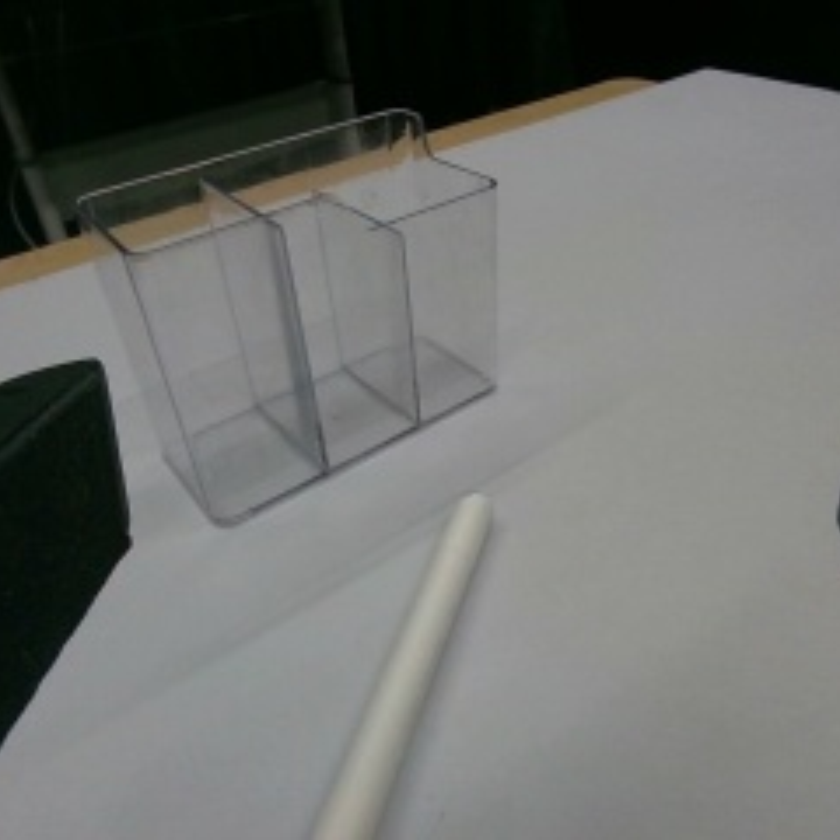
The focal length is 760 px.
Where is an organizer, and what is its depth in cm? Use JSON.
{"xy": [299, 253], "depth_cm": 22.6}
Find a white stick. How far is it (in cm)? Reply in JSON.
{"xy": [372, 796], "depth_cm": 17.9}
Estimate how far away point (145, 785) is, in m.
0.191
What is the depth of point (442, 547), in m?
0.235
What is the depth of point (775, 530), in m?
0.243
